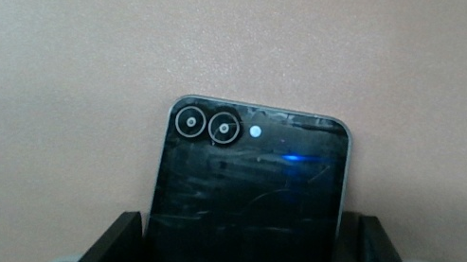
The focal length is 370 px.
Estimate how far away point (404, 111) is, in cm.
15.2
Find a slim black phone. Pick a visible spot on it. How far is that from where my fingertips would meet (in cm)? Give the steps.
Where the fingertips would meet: pixel (252, 223), depth ≈ 16.4 cm
Slim black phone: pixel (246, 211), depth ≈ 14.0 cm
Forward = object depth − fingertip depth = 14.0 − 16.4 = -2.4 cm
Right of the fingertips ≈ -0.1 cm
Down from the fingertips ≈ -1.3 cm
Distance = √(forward² + right² + down²) = √((-2.4)² + (-0.1)² + (-1.3)²) = 2.7 cm
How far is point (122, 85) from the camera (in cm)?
16.2
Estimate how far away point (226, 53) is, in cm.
16.1
